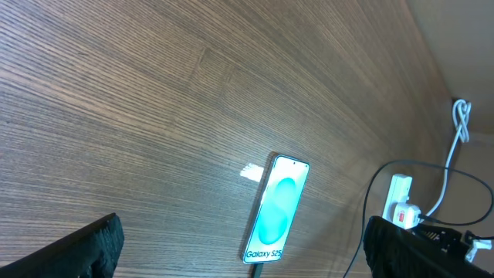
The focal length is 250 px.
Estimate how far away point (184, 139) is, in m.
0.24
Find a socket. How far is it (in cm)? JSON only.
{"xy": [400, 185], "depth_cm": 55.3}
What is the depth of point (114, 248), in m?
0.09
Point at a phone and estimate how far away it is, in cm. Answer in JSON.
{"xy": [289, 171], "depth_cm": 33.1}
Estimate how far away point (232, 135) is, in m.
0.28
